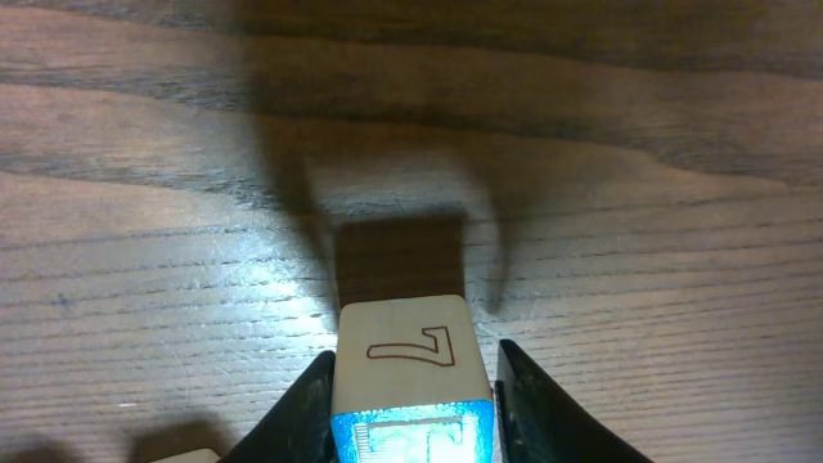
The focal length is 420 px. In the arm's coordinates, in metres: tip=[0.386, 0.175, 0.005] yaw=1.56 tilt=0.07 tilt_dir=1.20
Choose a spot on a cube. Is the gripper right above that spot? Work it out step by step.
Cube: pixel (413, 404)
Going straight down, the gripper lands at: (406, 382)
Error right in the image ≈ 0.000 m
Error up in the image ≈ 0.011 m (as if seen from straight overhead; perspective puts the point's pixel below the landing spot)
Image right, in the arm's axes = (cos(yaw), sin(yaw)) = (cos(1.56), sin(1.56)) = (0.011, 1.000)
Image up, in the arm's axes = (-sin(yaw), cos(yaw)) = (-1.000, 0.011)
Move = error right × image right + error up × image up = 0.000 × (0.011, 1.000) + 0.011 × (-1.000, 0.011) = (-0.011, 0.000) m
Target = tip + move = (0.386, 0.175) + (-0.011, 0.000) = (0.375, 0.175) m
Length of the move = √((-0.011)² + 0.000²) = 0.011 m
Lined up (within 0.02 m)? 0.011 < 0.02, so yes
